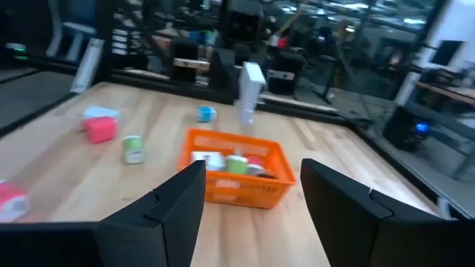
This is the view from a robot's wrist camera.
> Would the orange basket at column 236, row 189 remain out ahead of the end effector after it moves 20 centimeters forward?
No
> Given the gripper's current pointing direction, how far ahead of the fingertips is the pink charger at column 99, row 126?
26 centimeters
> What's the horizontal offset of the orange basket from the tool tip in this view?
Left by 1 centimeter
